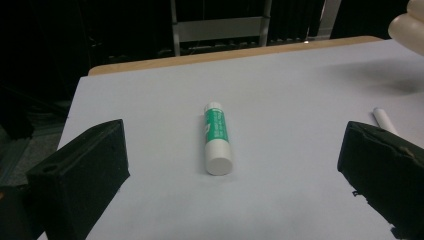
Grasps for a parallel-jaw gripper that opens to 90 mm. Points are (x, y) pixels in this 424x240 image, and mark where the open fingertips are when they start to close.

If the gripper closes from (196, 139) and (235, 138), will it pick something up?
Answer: Yes

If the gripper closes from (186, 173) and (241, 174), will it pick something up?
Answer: No

